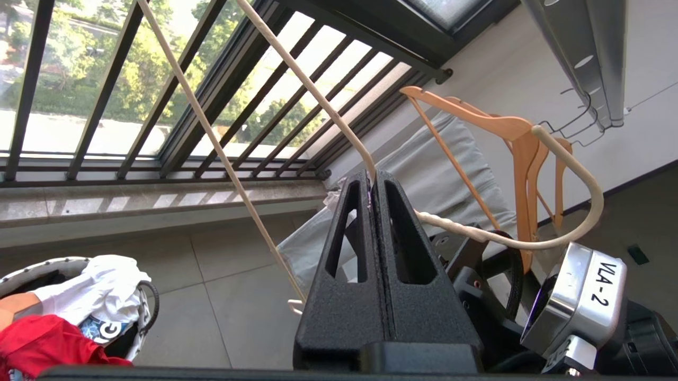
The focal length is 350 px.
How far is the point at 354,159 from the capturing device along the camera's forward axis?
5.758 ft

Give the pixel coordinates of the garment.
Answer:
(48,344)

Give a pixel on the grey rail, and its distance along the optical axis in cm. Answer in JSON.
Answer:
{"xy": [588, 59], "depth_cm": 39.5}

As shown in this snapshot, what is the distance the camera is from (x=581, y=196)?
1.21 meters

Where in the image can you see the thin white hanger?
(306,80)
